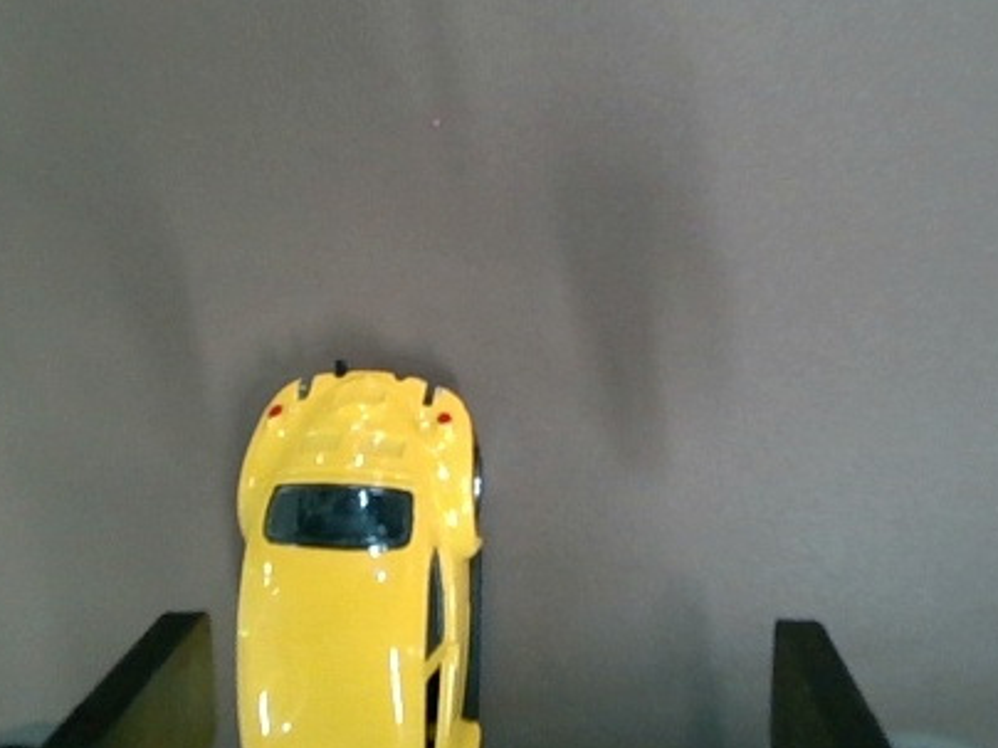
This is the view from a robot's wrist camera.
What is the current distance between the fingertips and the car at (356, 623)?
2.5 centimeters.
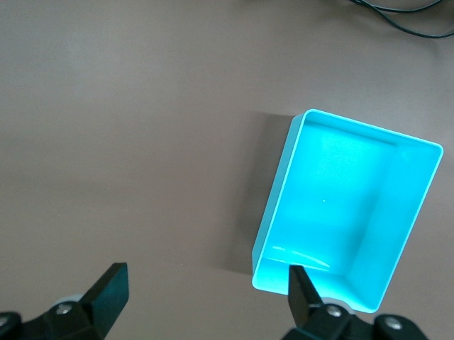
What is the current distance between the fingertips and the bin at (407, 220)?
44.5 centimeters.
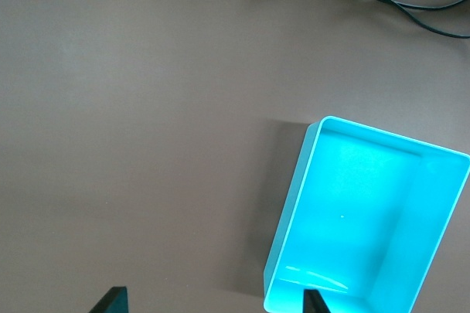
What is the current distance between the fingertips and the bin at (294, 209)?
30.4 centimeters.
